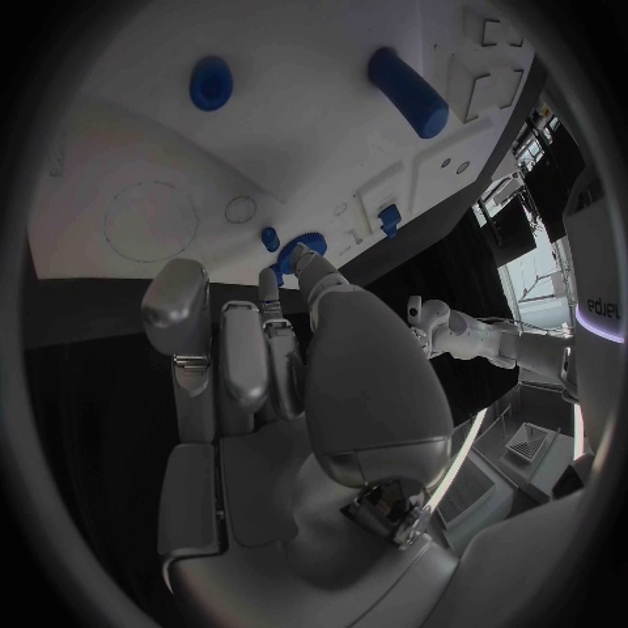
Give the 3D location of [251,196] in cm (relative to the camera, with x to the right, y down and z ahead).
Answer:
(-3.9, -6.5, 10.8)

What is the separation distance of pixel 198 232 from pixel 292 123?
0.293ft

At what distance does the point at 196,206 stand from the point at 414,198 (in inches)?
9.34

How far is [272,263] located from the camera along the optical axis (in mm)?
204

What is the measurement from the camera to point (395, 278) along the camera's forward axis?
1122mm

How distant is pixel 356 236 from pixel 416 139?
122 millimetres

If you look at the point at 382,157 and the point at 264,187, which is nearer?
the point at 264,187

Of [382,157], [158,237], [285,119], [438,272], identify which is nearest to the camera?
[285,119]

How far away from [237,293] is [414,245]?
48.4 centimetres

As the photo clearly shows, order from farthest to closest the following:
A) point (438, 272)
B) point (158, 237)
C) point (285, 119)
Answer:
1. point (438, 272)
2. point (158, 237)
3. point (285, 119)

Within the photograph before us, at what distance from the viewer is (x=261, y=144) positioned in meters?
0.068

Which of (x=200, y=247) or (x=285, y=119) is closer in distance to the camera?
(x=285, y=119)

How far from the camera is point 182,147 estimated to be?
56mm

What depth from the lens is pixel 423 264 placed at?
3.482ft

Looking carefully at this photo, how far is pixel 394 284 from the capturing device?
1.128m

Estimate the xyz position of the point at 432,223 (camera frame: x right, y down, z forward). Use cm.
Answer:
(29.4, -17.2, 33.4)

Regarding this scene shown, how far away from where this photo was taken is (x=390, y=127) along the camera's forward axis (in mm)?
91

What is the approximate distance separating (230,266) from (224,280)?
0.025 m

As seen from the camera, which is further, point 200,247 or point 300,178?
point 200,247

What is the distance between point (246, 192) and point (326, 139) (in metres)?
0.058

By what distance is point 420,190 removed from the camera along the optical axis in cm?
17.2

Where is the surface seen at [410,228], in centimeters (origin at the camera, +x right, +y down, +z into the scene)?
(20.9, -14.0, 30.9)

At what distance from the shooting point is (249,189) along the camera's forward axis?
102mm
